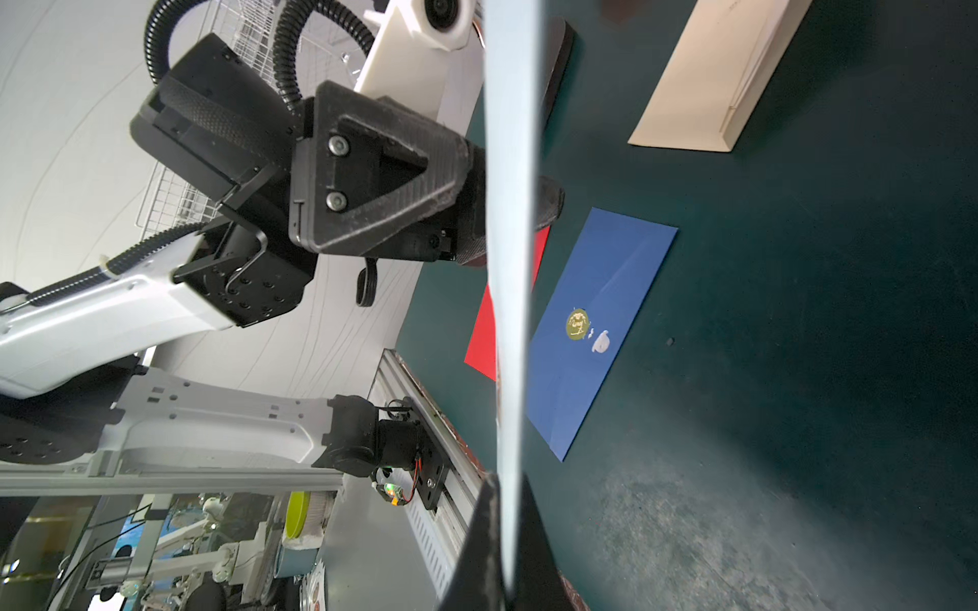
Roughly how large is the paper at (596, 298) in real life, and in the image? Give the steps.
True size ≈ 21.3 cm
Edges: (536, 427), (635, 218)
Apparent size = sqrt((635 - 536)^2 + (427 - 218)^2) = 231 px
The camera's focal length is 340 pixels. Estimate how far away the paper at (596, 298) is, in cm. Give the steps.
Distance from the camera = focal length * true size / apparent size = 340 * 21.3 / 231 = 31.4 cm
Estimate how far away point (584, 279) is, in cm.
35.1
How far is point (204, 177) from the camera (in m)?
0.18
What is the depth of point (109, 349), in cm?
26.2
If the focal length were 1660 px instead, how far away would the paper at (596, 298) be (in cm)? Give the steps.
Distance from the camera = focal length * true size / apparent size = 1660 * 21.3 / 231 = 153.1 cm
